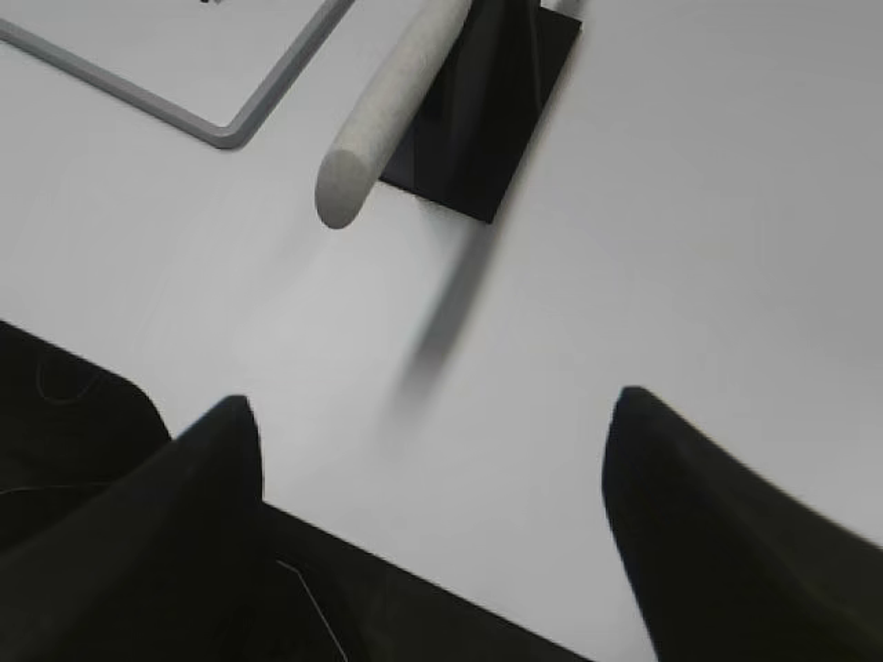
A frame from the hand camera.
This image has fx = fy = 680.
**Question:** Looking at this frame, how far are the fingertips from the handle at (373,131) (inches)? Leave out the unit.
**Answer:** 5.5

